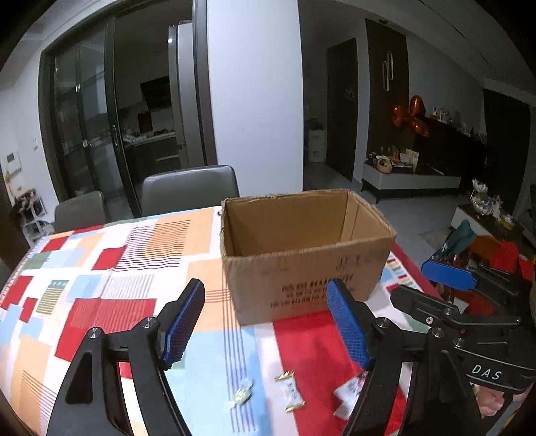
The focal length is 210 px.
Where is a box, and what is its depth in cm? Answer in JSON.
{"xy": [302, 255], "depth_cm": 22.6}
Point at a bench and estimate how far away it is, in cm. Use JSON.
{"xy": [101, 295], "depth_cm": 34.1}
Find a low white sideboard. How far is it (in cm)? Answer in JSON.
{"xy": [409, 181], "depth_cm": 202.3}
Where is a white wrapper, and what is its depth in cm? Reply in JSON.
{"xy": [348, 392], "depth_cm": 18.8}
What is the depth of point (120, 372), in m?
0.21
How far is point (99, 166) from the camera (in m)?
1.21
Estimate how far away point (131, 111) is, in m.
2.67
